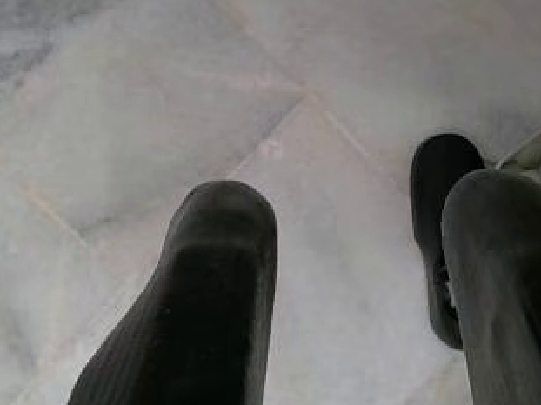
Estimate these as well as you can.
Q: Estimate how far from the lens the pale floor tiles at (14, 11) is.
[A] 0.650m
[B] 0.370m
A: A
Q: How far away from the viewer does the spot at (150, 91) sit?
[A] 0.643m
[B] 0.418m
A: A
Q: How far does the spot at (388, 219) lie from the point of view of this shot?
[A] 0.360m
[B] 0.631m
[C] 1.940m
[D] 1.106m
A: B
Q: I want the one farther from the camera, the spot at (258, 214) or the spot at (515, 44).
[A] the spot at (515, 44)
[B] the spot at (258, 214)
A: A
